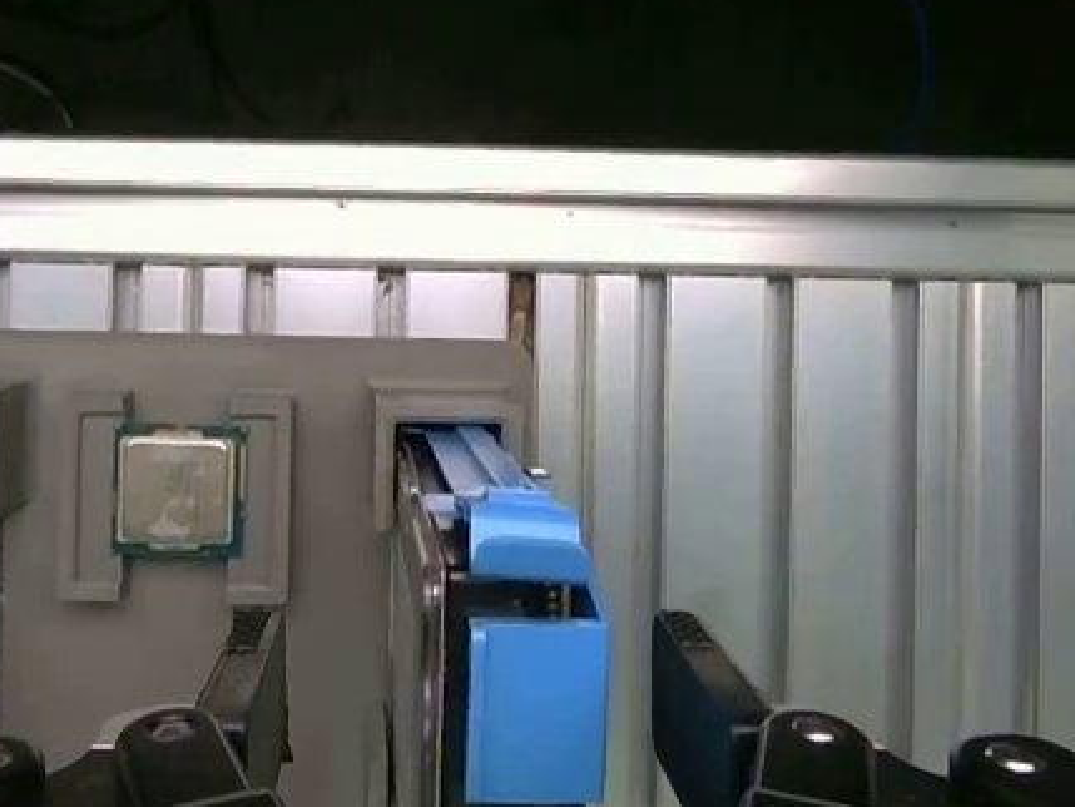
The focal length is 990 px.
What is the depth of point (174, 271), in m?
0.297
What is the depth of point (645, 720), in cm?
30.0
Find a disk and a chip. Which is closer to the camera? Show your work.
Disk: at (524, 672), depth ≈ 14.0 cm
Chip: at (176, 487), depth ≈ 27.6 cm
Compare the depths: 14.0 < 27.6
Closer to the camera: disk
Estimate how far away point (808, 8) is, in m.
1.151
